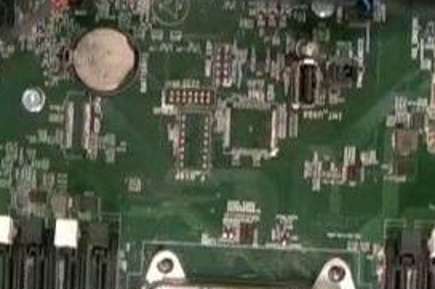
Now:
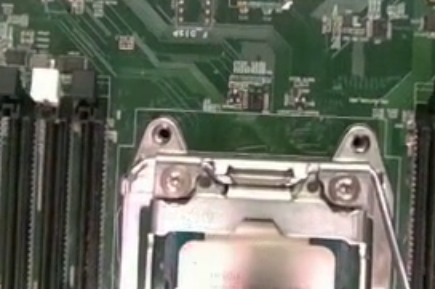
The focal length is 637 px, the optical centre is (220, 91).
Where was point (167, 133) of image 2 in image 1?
[170, 263]
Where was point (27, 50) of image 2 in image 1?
[49, 190]
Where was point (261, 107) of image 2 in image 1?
[251, 241]
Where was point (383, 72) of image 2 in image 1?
[356, 211]
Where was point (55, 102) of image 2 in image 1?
[74, 246]
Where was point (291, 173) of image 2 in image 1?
out of view
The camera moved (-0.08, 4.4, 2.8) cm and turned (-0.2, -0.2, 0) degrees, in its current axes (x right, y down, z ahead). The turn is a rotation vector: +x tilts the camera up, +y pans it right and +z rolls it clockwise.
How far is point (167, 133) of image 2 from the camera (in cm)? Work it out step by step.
Match in image 1: (170, 263)
Lens distortion: small
With the camera's turn undone = (170, 263) rotated by (0.2, 0.2, 0) degrees = (172, 261)
Parallax in y = 261 - 133 = 128 px
Pixels from centre = 261 - 91 = 170 px
Depth = (focal length · move down - pixels from centre · move ahead) / parallax = (637 · 4.4 - 170 · 2.8) / 128 = (2802.8 - 476) / 128 = 2326.8 / 128 = 18.2 cm
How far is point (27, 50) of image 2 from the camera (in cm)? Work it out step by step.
Match in image 1: (49, 190)
Lens distortion: small
With the camera's turn undone = (49, 190) rotated by (0.2, 0.2, 0) degrees = (51, 188)
Parallax in y = 188 - 50 = 138 px
Pixels from centre = 188 - 91 = 97 px
Depth = (focal length · move down - pixels from centre · move ahead) / parallax = (637 · 4.4 - 97 · 2.8) / 138 = (2802.8 - 271.6) / 138 = 2531.2 / 138 = 18.3 cm
